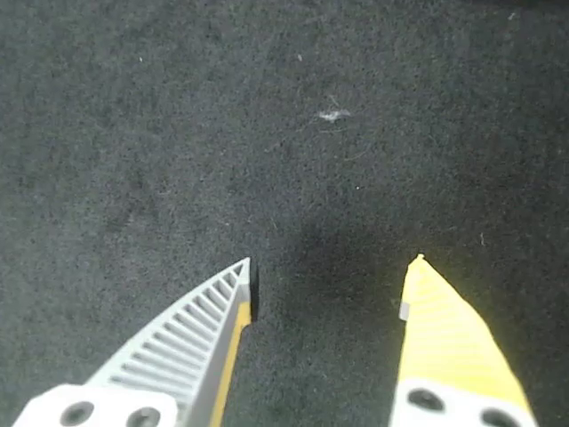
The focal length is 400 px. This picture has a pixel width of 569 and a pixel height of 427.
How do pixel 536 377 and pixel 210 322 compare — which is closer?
pixel 210 322

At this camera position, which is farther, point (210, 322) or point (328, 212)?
point (328, 212)

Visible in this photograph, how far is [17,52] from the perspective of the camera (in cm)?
14.8

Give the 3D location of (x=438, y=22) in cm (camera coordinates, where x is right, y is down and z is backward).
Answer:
(5.5, -6.2, -13.6)

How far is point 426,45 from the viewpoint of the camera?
13.7 cm

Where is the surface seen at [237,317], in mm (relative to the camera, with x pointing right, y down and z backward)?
(-10, 29, -110)

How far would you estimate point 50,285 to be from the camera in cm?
15.2

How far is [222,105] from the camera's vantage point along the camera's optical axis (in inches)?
5.62

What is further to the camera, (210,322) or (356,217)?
(356,217)

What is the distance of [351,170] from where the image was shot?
14.1 cm

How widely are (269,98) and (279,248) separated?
53 millimetres

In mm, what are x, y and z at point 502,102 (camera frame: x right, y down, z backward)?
(76, -35, -136)

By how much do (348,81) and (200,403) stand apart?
10.9 centimetres

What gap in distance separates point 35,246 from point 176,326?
0.088 meters

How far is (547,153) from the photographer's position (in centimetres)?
13.6

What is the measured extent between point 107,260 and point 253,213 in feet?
0.188

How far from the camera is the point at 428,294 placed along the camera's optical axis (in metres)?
0.110

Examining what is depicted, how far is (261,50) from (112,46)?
5.4 centimetres

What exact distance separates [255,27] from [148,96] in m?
0.045

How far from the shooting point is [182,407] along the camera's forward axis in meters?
0.075

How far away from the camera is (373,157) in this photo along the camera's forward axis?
140mm
